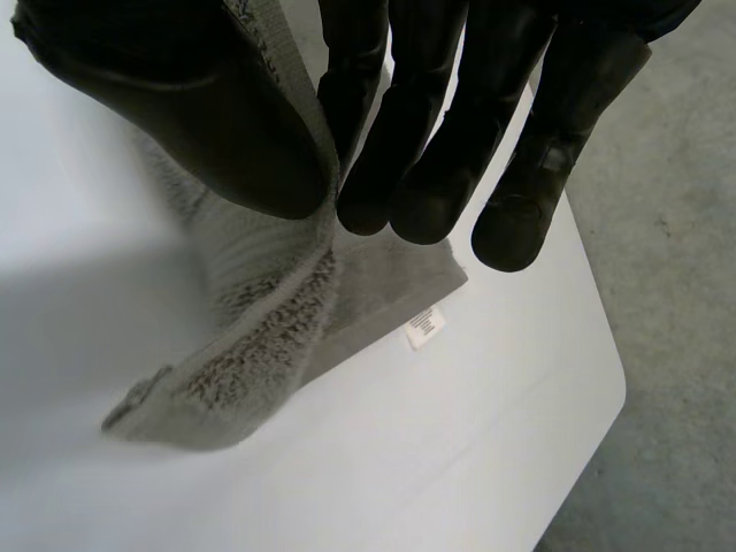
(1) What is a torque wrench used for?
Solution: It is used to tighten bolts or nuts to a specific torque.
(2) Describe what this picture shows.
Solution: A black robotic hand is holding up part of a grey cloth over a white table, with a concrete-like floor beyond the table's edge.
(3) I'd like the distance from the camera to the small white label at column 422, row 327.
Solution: roughly 15.8 inches
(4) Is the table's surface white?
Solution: Yes, it is white.
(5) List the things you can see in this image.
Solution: A black gripper hand, a grey cloth, a small tag, a white table and a grey floor.
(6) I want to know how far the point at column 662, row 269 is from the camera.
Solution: roughly 24.6 inches
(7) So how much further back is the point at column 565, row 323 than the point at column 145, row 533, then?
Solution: roughly 13.4 inches
